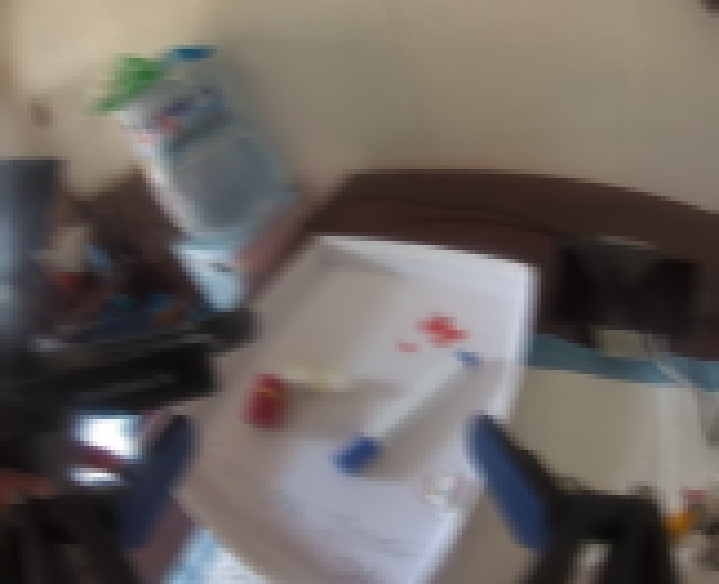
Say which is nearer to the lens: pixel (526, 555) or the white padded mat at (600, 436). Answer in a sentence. Comparing how far pixel (526, 555) and the white padded mat at (600, 436) are from the camera, the nearer is pixel (526, 555).
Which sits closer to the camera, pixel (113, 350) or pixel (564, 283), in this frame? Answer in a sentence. Of pixel (113, 350) and pixel (564, 283), the camera is closer to pixel (113, 350).
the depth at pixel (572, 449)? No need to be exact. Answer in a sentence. The camera is separated from pixel (572, 449) by 18 centimetres.
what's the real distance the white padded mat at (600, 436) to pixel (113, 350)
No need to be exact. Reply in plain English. Straight-line distance, the white padded mat at (600, 436) to pixel (113, 350): 29 centimetres.
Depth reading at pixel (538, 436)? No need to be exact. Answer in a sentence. Pixel (538, 436) lies at roughly 19 centimetres from the camera.
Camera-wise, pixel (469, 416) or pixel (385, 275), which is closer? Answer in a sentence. Comparing pixel (469, 416) and pixel (385, 275), the smaller distance from the camera belongs to pixel (469, 416).
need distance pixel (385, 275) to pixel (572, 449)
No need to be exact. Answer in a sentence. The straight-line distance between pixel (385, 275) and pixel (572, 449) is 26 centimetres.
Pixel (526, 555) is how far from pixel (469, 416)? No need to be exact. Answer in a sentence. Taking depth into account, pixel (469, 416) and pixel (526, 555) are 11 centimetres apart.
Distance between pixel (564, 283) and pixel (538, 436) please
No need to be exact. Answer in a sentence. Between pixel (564, 283) and pixel (538, 436), the distance is 13 centimetres.
